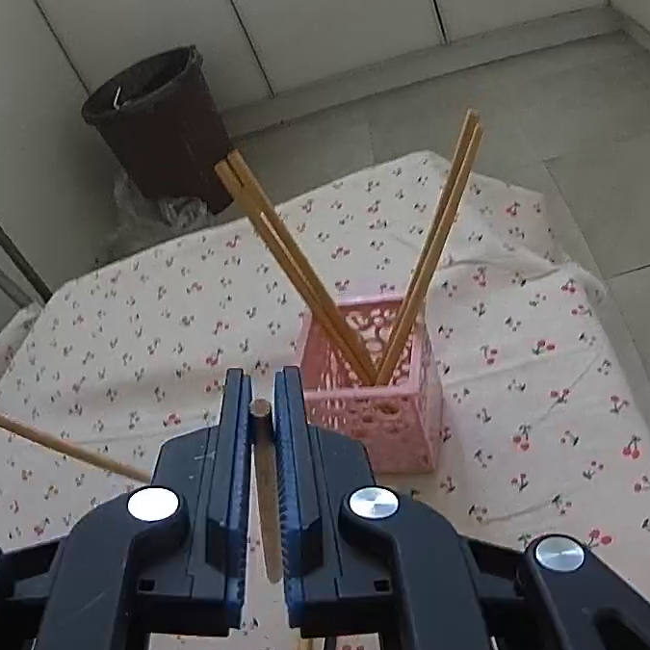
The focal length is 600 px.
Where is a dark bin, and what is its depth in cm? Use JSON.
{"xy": [153, 113], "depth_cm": 103.5}
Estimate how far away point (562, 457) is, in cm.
32.6
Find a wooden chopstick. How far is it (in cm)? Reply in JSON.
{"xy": [404, 326], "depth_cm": 33.4}
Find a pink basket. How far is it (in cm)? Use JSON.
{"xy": [399, 422], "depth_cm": 32.6}
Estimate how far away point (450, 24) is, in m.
1.173
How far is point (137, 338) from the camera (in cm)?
57.4
